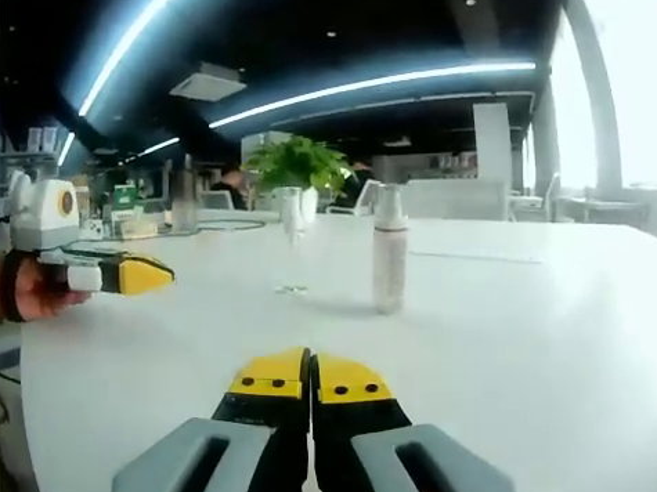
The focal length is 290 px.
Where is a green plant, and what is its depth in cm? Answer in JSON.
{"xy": [298, 161], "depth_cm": 94.7}
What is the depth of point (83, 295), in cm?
19.5
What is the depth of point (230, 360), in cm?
18.3
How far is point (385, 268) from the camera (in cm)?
26.8
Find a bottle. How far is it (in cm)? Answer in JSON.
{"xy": [389, 223], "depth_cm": 26.4}
